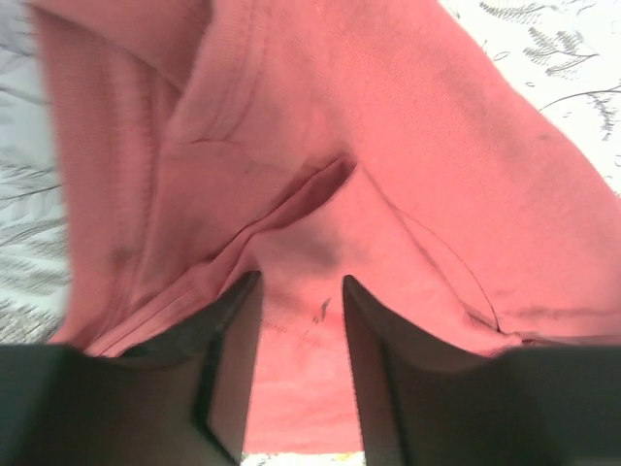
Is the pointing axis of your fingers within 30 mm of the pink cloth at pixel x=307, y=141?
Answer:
no
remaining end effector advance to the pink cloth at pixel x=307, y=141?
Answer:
1.1 in or so.
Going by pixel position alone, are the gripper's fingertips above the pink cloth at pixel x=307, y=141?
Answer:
No.
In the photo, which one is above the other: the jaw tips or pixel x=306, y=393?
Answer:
In the photo, the jaw tips are above pixel x=306, y=393.
